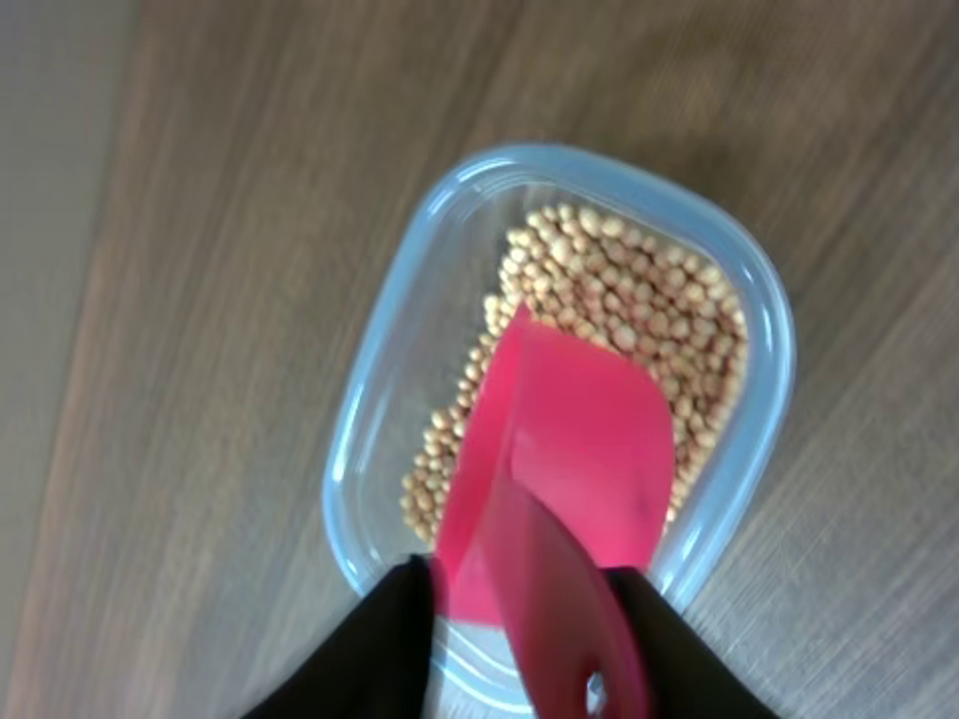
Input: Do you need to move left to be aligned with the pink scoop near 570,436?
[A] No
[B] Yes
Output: A
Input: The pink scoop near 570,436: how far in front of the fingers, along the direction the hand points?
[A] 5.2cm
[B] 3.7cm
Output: A
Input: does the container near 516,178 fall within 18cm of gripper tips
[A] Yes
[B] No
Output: A
